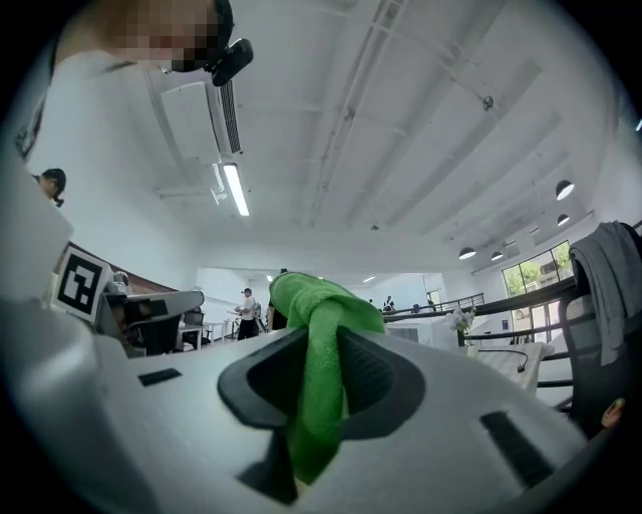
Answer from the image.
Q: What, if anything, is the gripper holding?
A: It is holding a green, soft-looking piece of fabric.
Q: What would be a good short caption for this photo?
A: Gripper at work in a bright office
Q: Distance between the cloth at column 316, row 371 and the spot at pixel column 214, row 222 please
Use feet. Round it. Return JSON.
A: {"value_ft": 15}
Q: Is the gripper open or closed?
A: Its jaws are closed around an item, with the tips nearly together.
